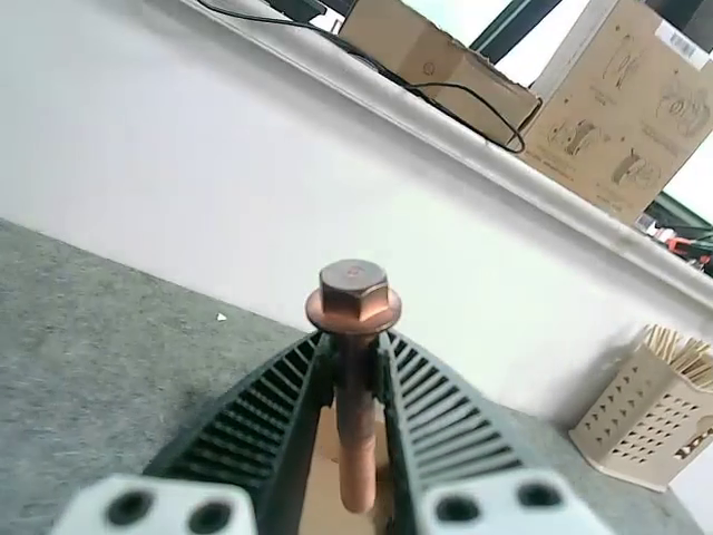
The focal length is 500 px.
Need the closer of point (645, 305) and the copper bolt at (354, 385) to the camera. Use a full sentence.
Out of point (645, 305) and the copper bolt at (354, 385), closest to the camera is the copper bolt at (354, 385).
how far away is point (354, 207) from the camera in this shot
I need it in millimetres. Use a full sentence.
The depth of point (354, 207) is 498 millimetres.
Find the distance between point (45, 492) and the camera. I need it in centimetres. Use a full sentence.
The estimated depth of point (45, 492) from the camera is 27.3 centimetres.
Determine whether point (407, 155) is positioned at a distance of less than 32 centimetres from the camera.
no
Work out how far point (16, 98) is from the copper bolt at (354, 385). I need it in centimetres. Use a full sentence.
The straight-line distance between point (16, 98) and the copper bolt at (354, 385) is 42.0 centimetres.
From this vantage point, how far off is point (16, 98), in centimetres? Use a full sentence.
In camera coordinates, point (16, 98) has a depth of 40.3 centimetres.
